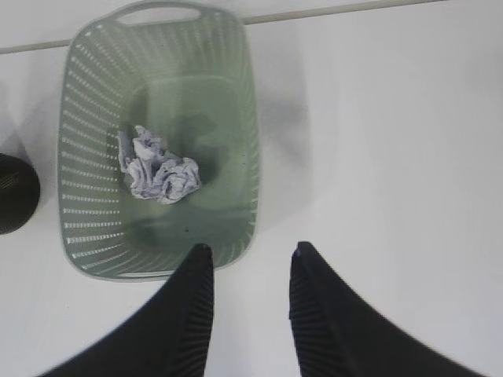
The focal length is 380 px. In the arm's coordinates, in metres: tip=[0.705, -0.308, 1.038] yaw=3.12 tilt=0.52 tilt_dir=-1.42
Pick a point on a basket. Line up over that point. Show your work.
Basket: at (175, 78)
Going straight down, the gripper lands at: (269, 220)
Offset right in the picture ≈ -0.093 m
Offset up in the picture ≈ 0.144 m
Picture right, in the arm's axes = (cos(yaw), sin(yaw)) = (cos(3.12), sin(3.12)) = (-1.000, 0.022)
Picture up, in the arm's axes = (-sin(yaw), cos(yaw)) = (-0.022, -1.000)
Move = offset right × picture right + offset up × picture up = -0.093 × (-1.000, 0.022) + 0.144 × (-0.022, -1.000) = (0.090, -0.146) m
Target = tip + move = (0.705, -0.308) + (0.090, -0.146) = (0.795, -0.454) m
Length of the move = √(0.090² + (-0.146)²) = 0.172 m
Already lined up (within 0.02 m)? 0.172 ≥ 0.02, so no
